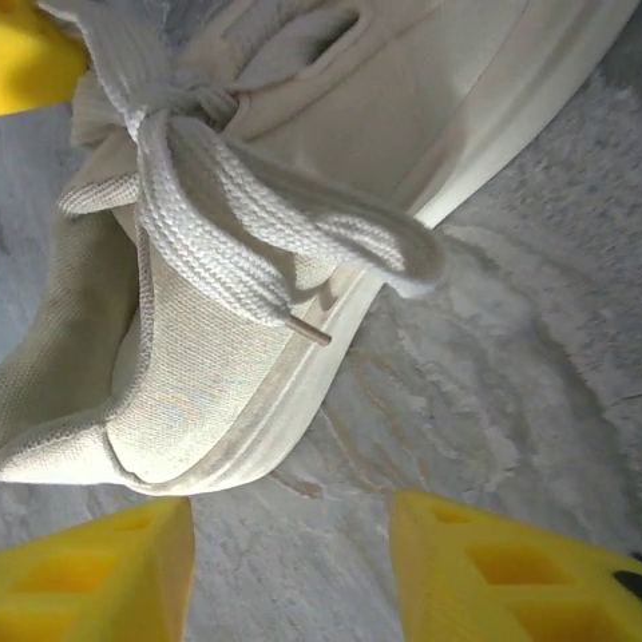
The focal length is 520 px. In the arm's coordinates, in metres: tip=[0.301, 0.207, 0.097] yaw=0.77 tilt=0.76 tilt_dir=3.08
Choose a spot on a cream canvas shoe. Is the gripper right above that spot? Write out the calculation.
Cream canvas shoe: at (268, 177)
Spot straight below the gripper: (435, 452)
Offset right in the image ≈ -0.008 m
Offset up in the image ≈ 0.066 m
Image right, in the arm's axes = (cos(yaw), sin(yaw)) = (cos(0.77), sin(0.77)) = (0.718, 0.696)
Image up, in the arm's axes = (-sin(yaw), cos(yaw)) = (-0.696, 0.718)
Move = offset right × image right + offset up × image up = -0.008 × (0.718, 0.696) + 0.066 × (-0.696, 0.718) = (-0.052, 0.042) m
Target = tip + move = (0.301, 0.207) + (-0.052, 0.042) = (0.249, 0.249) m
Length of the move = √((-0.052)² + 0.042²) = 0.067 m
Lined up (within 0.02 m)? 0.067 ≥ 0.02, so no
